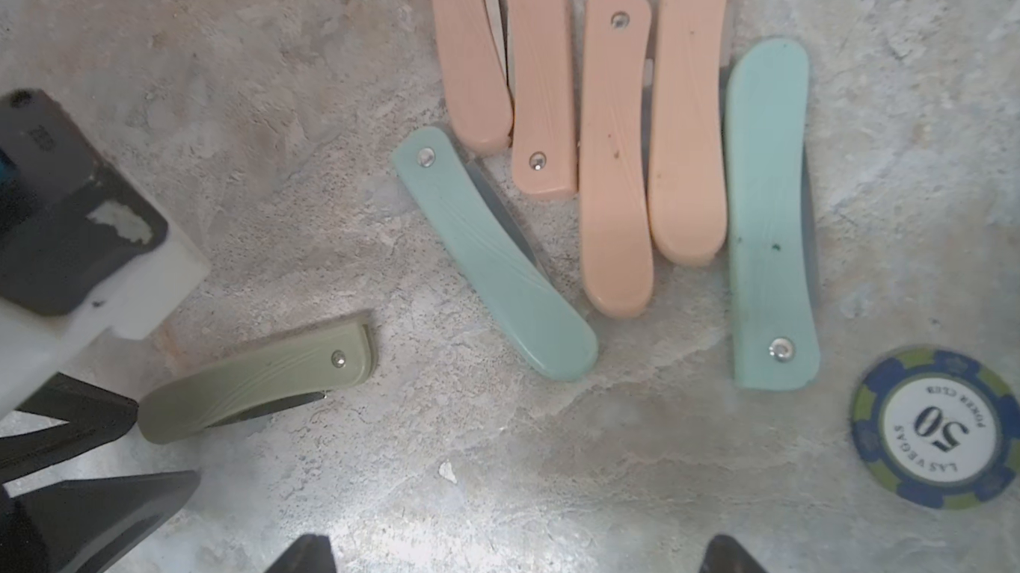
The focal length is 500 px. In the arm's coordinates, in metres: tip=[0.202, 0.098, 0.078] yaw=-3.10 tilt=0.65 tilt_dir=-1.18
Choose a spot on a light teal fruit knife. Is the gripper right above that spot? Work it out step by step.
Light teal fruit knife: at (486, 244)
Going straight down, the gripper lands at: (571, 467)
Error right in the picture ≈ -0.026 m
Error up in the picture ≈ 0.067 m
Picture right, in the arm's axes = (cos(yaw), sin(yaw)) = (cos(-3.10), sin(-3.10)) = (-0.999, -0.042)
Picture up, in the arm's axes = (-sin(yaw), cos(yaw)) = (0.042, -0.999)
Move = error right · picture right + error up · picture up = -0.026 · (-0.999, -0.042) + 0.067 · (0.042, -0.999) = (0.029, -0.066) m
Target = tip + move = (0.202, 0.098) + (0.029, -0.066) = (0.231, 0.032) m
Distance to move = √(0.029² + (-0.066)²) = 0.072 m
Lined up (within 0.02 m)? 0.072 ≥ 0.02, so no
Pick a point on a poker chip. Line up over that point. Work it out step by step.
Poker chip: at (940, 424)
Going straight down, the gripper lands at: (571, 467)
Error right in the picture ≈ 0.102 m
Error up in the picture ≈ 0.017 m
Picture right, in the arm's axes = (cos(yaw), sin(yaw)) = (cos(-3.10), sin(-3.10)) = (-0.999, -0.042)
Picture up, in the arm's axes = (-sin(yaw), cos(yaw)) = (0.042, -0.999)
Move = error right · picture right + error up · picture up = 0.102 · (-0.999, -0.042) + 0.017 · (0.042, -0.999) = (-0.101, -0.021) m
Target = tip + move = (0.202, 0.098) + (-0.101, -0.021) = (0.101, 0.077) m
Distance to move = √((-0.101)² + (-0.021)²) = 0.103 m
Already lined up (within 0.02 m)? 0.103 ≥ 0.02, so no
